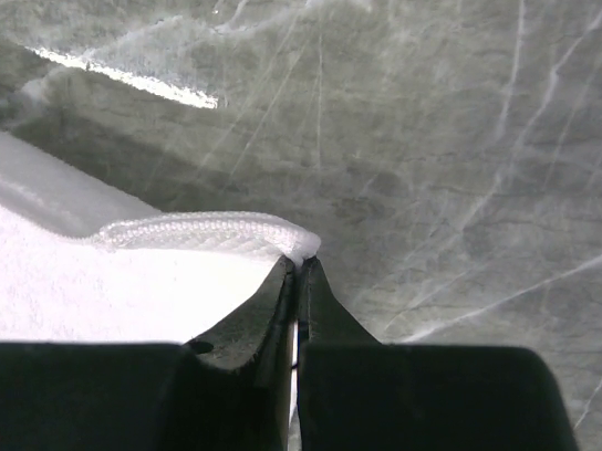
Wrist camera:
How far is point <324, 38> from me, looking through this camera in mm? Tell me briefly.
That's 163mm.
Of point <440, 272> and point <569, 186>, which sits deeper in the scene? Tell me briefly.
It's point <440, 272>.
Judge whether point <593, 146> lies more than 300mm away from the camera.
No.
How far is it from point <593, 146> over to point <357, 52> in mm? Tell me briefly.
Close to 102mm.
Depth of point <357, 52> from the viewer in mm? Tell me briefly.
164mm from the camera.
